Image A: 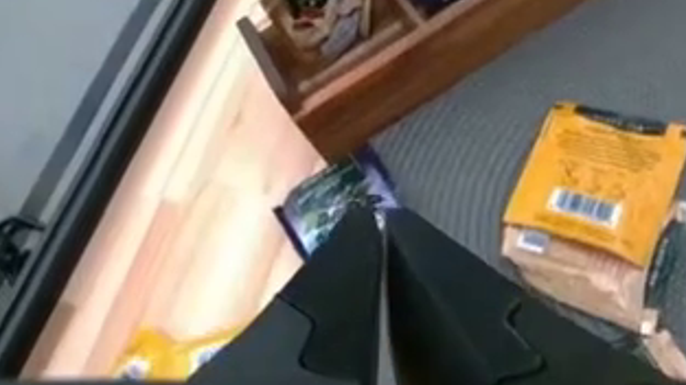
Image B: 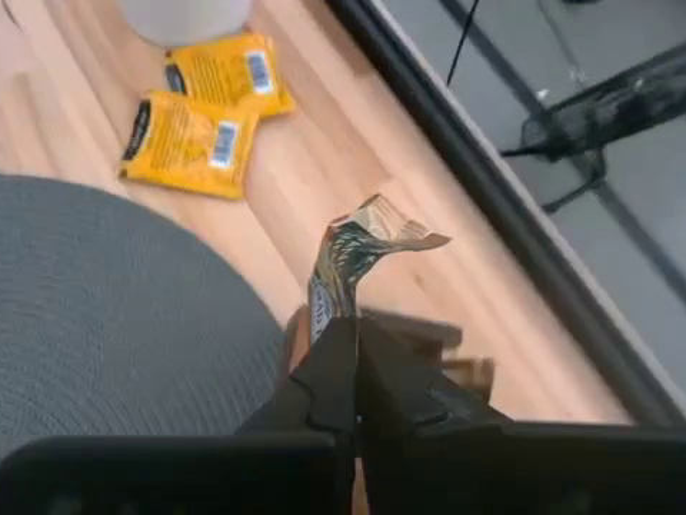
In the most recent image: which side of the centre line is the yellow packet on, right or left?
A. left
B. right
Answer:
A. left
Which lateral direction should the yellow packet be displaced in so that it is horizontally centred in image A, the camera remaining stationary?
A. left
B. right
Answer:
A. left
